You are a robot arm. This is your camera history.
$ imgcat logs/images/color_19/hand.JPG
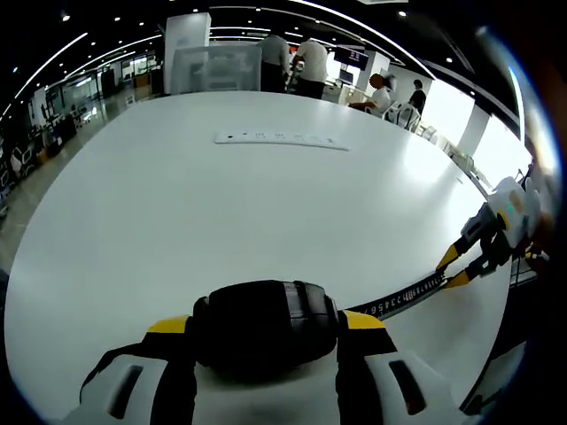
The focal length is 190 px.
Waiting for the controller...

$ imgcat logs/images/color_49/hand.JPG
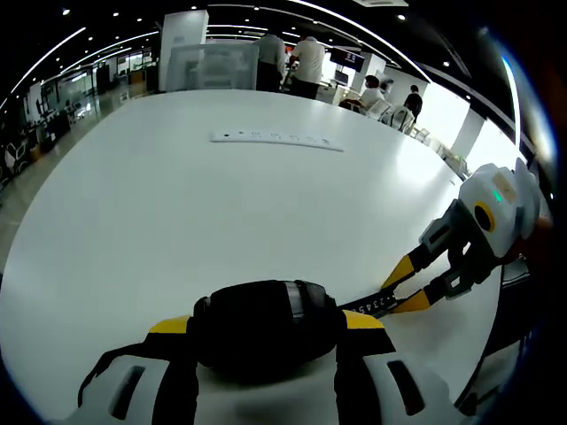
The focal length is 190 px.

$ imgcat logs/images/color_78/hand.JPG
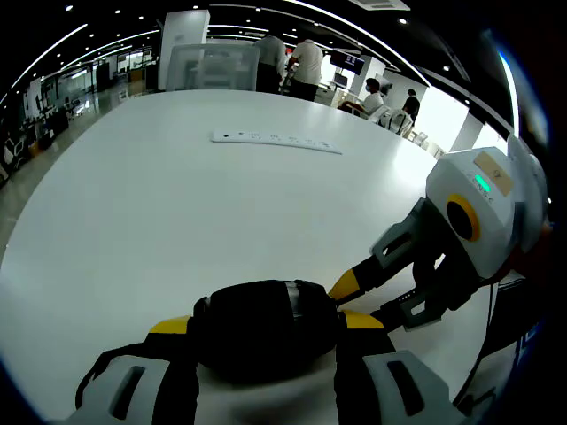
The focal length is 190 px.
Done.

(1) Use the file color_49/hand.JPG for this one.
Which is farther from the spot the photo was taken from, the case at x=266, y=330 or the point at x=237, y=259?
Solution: The point at x=237, y=259.
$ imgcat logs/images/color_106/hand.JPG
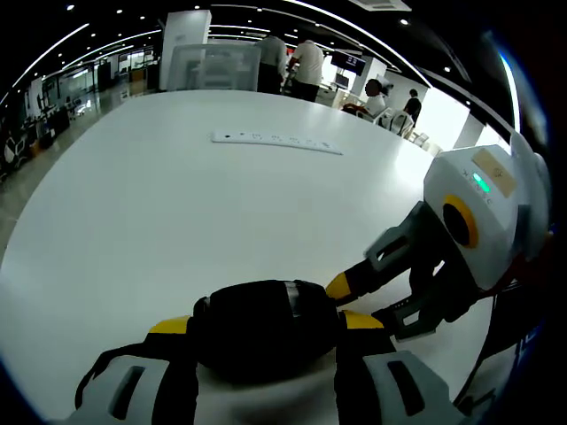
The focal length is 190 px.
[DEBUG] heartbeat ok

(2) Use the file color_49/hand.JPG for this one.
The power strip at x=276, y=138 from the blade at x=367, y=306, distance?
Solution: 33.4 centimeters.
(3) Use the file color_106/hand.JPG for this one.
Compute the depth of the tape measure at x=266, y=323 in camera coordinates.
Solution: 6.9 centimeters.
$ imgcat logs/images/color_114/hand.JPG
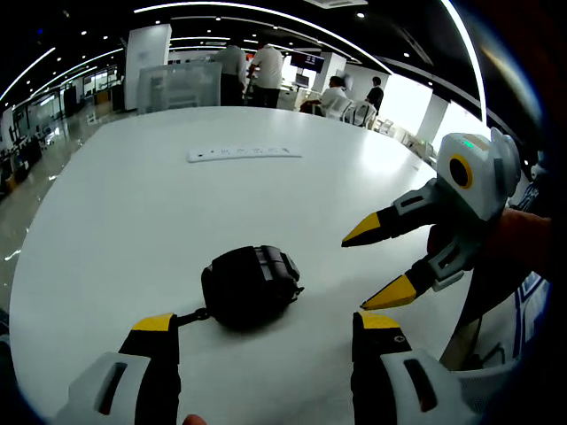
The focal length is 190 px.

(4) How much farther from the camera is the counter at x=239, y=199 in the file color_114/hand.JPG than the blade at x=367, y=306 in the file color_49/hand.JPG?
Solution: 15.2 centimeters.
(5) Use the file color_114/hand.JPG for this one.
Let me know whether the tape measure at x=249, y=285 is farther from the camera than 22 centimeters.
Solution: No.
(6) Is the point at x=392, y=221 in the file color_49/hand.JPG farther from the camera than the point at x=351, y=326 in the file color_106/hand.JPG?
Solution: Yes.
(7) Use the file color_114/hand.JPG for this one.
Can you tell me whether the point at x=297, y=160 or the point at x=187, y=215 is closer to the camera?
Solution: The point at x=187, y=215.
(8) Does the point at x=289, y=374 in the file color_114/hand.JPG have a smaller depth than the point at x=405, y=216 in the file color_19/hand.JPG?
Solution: Yes.
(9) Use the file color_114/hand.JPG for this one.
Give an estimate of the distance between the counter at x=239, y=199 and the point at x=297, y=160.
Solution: 22.1 centimeters.
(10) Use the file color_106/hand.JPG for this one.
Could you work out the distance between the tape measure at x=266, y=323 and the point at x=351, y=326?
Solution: 4.2 centimeters.
